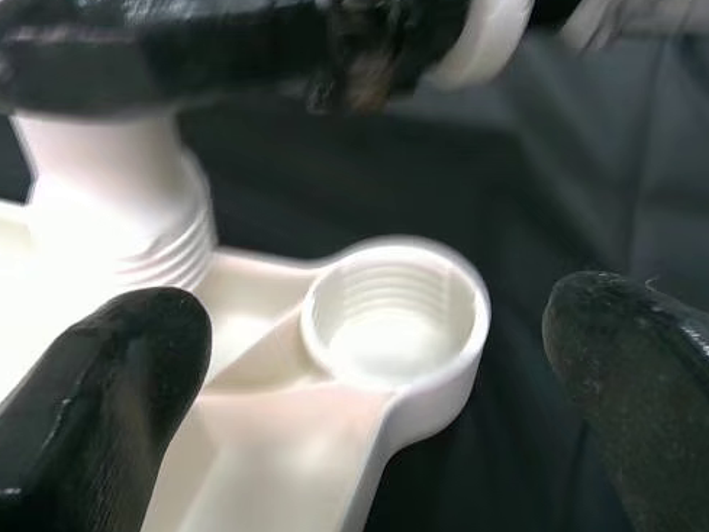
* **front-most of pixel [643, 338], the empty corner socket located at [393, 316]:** pixel [643, 338]
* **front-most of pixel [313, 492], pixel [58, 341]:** pixel [58, 341]
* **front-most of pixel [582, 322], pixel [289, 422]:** pixel [582, 322]
